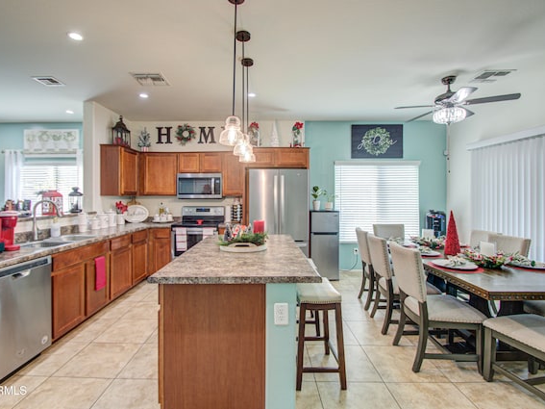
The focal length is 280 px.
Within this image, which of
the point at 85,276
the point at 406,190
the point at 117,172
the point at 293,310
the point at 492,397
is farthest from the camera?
the point at 406,190

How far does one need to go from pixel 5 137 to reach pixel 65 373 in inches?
215

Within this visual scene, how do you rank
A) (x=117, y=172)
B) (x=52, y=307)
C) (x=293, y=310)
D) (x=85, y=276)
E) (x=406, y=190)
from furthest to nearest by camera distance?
(x=406, y=190) → (x=117, y=172) → (x=85, y=276) → (x=52, y=307) → (x=293, y=310)

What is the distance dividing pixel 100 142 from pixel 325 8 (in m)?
3.82

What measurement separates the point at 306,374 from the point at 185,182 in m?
3.82

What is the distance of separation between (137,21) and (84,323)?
9.95 feet

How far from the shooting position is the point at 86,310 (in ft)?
9.74

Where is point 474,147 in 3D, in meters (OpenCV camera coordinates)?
(3.22, -0.91, 4.54)

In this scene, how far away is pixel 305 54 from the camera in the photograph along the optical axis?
2819 mm

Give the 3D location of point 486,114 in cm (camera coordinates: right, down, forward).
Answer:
(329, -139, 437)

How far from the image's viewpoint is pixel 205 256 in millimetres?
2028

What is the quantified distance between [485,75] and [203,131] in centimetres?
430

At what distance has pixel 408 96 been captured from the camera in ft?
13.1

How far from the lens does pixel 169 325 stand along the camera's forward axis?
161cm

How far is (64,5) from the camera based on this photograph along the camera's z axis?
6.68ft

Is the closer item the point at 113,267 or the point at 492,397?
the point at 492,397

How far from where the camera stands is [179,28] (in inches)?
92.3

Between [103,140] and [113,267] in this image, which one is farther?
[103,140]

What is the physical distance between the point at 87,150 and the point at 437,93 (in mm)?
5096

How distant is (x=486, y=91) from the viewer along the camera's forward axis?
12.7 ft

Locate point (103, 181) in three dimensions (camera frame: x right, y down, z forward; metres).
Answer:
(-2.67, -0.36, 4.33)

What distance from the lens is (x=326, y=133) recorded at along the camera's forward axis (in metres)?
5.31

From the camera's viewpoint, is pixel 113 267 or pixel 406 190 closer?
pixel 113 267
